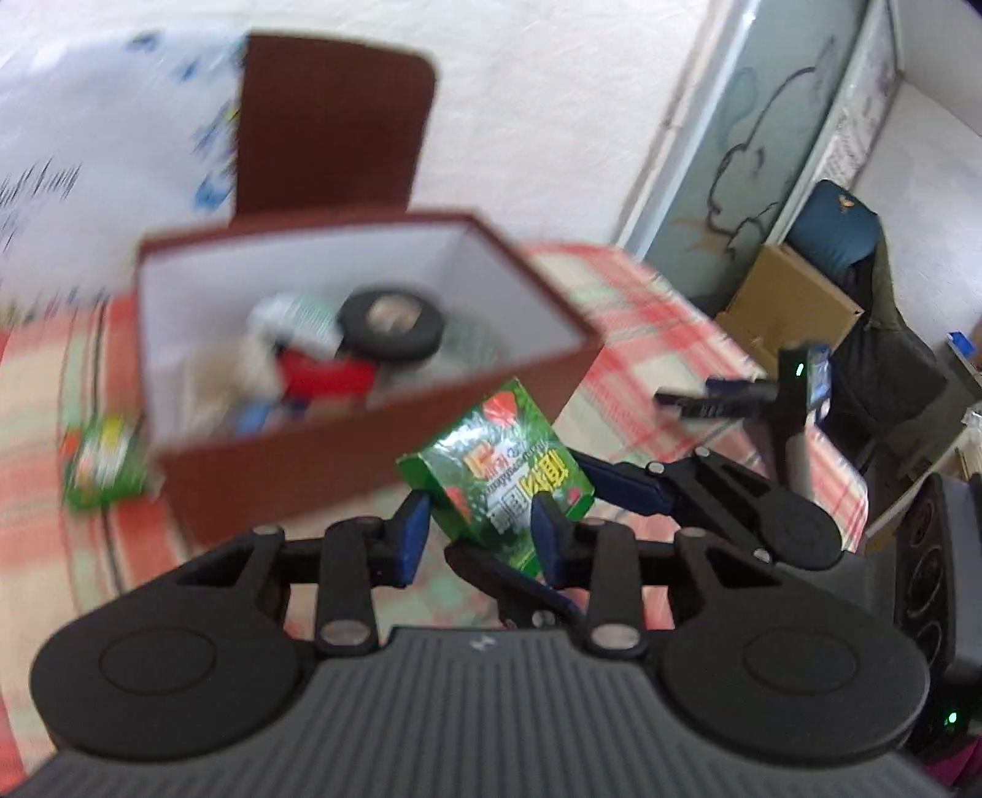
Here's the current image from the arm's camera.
If you ran a tape measure from the lens to each object, which of the black tape roll or the green packet at <482, 472> would give the larger reading?
the black tape roll
Adding atmospheric haze in post, where far objects fade toward gray, which of the black tape roll or the green packet at <482, 472> would keep more of its original color?
the green packet
